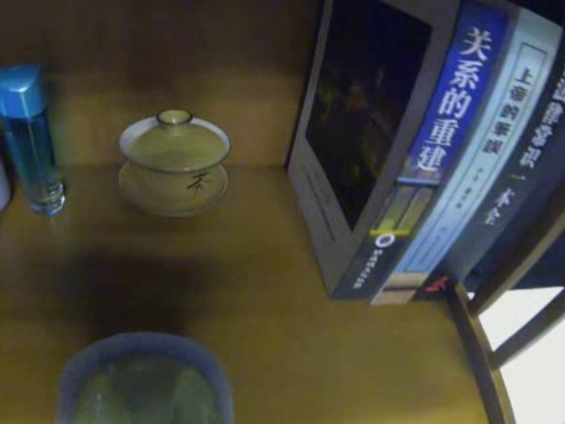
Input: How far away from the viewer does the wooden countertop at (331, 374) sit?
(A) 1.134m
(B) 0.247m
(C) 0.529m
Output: B
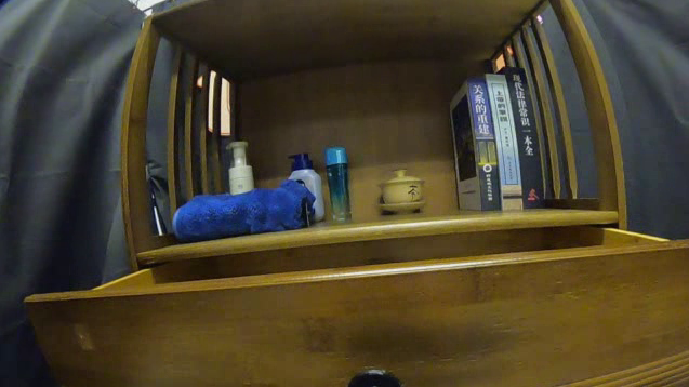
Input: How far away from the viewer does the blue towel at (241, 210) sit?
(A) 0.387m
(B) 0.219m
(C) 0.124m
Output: A
